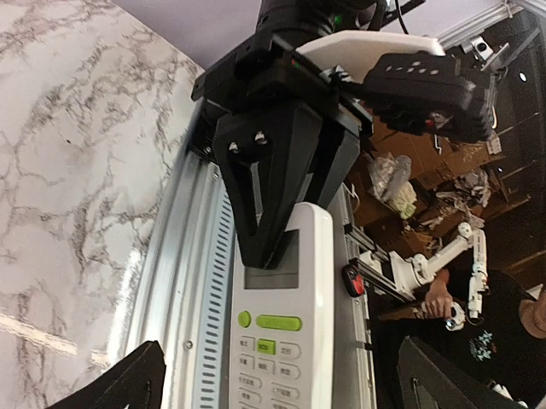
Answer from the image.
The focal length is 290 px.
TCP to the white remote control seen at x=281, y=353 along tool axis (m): 0.016
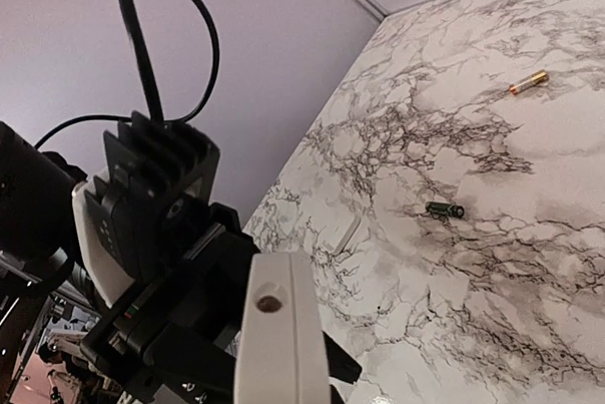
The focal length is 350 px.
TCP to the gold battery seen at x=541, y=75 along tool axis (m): 0.215
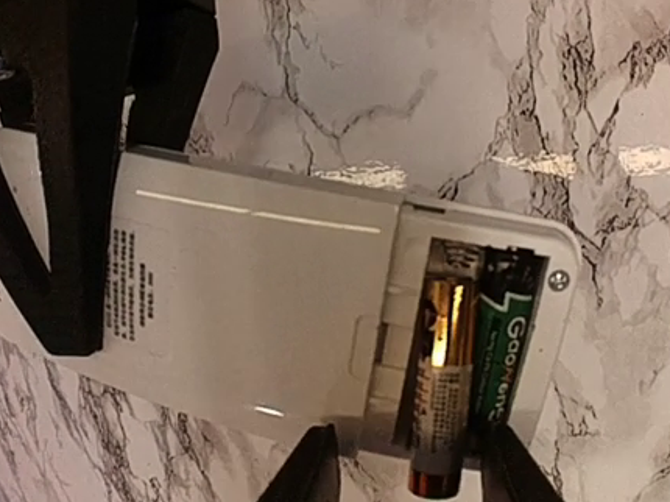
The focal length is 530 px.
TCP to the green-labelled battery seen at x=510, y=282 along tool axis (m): 0.012
